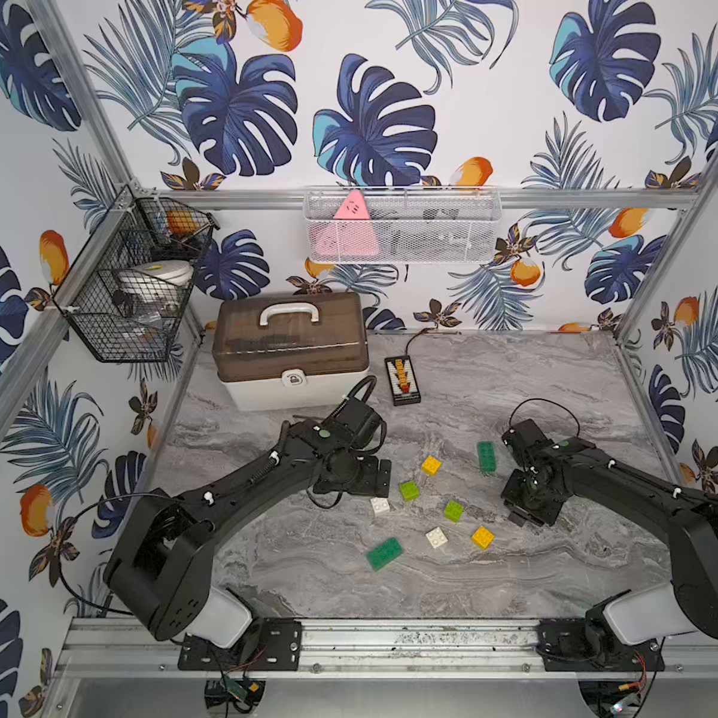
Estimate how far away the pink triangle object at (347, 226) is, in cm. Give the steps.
Opposite edges: (347, 194), (347, 258)
True size ≈ 12.7 cm
Apparent size = 258 − 194 = 64 px
Focal length ≈ 450 px
Depth = focal length × true size ÷ apparent size = 450 × 12.7 ÷ 64 = 89.3 cm
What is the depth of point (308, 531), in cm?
88.7
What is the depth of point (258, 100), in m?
0.816
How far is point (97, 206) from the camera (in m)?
0.861
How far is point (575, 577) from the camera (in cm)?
83.5
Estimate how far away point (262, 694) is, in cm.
71.5
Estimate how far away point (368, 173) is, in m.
0.921
